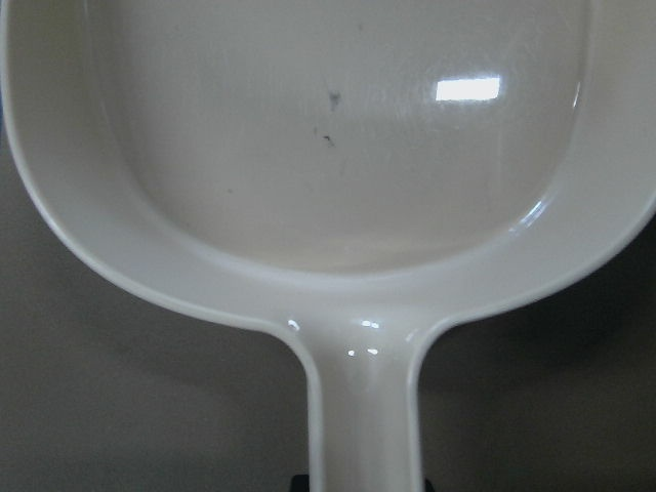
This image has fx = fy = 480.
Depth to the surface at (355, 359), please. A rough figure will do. about 13 cm
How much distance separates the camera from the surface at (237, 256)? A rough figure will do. about 18 cm
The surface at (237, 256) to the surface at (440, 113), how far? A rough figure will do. about 9 cm
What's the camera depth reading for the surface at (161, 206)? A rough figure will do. about 18 cm
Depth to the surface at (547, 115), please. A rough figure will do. about 17 cm
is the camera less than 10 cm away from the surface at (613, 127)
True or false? false
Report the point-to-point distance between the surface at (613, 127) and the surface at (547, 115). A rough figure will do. about 2 cm
